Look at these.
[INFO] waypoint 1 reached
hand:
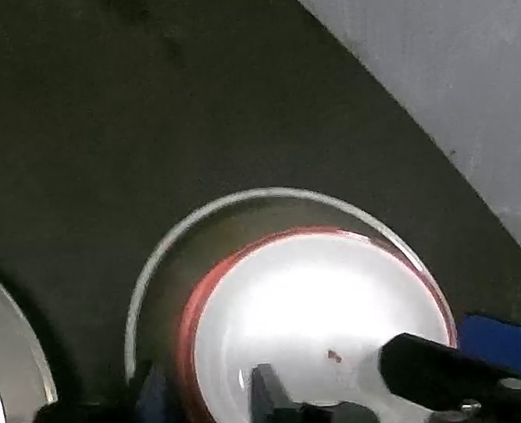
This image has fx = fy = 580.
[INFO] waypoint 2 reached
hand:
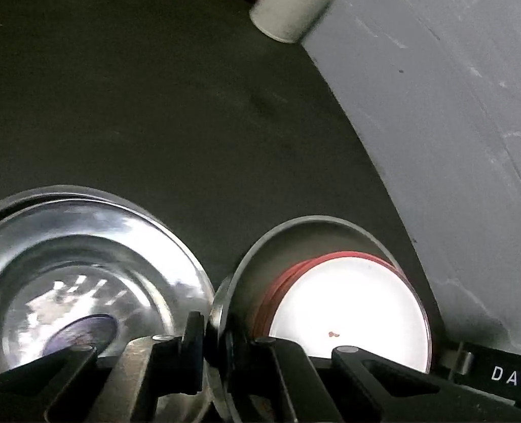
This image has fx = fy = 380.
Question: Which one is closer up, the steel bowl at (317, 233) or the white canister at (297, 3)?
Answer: The steel bowl

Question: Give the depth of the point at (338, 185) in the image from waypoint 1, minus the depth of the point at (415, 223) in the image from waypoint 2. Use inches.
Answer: -3.7 inches

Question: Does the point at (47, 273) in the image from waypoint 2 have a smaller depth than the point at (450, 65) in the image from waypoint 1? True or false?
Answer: True

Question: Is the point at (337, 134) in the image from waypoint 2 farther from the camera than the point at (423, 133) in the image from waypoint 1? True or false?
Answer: True

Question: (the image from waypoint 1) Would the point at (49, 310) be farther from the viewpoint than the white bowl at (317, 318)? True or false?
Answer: True

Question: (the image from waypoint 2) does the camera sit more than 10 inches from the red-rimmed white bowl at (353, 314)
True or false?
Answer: False

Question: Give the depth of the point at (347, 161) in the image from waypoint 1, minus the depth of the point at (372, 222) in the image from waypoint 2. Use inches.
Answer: -2.5 inches

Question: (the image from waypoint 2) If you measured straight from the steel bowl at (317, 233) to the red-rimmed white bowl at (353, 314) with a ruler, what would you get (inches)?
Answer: 1.6 inches

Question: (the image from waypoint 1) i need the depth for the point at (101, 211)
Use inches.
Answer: 9.7 inches

